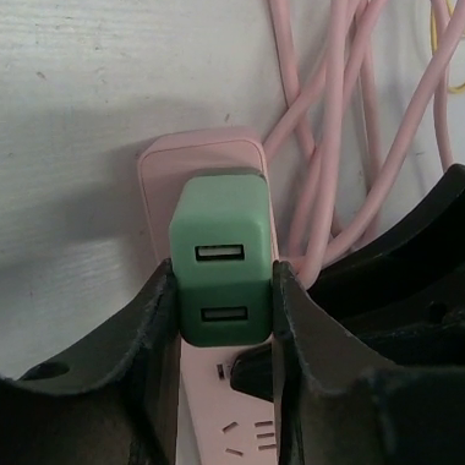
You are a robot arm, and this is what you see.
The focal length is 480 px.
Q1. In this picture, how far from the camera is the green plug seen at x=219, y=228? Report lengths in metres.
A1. 0.123

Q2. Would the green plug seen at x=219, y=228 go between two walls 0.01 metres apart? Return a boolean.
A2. false

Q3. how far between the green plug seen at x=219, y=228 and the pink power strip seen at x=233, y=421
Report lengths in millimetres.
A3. 114

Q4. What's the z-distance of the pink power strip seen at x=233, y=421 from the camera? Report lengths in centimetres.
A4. 19.7

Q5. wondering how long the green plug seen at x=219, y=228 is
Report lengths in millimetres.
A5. 52

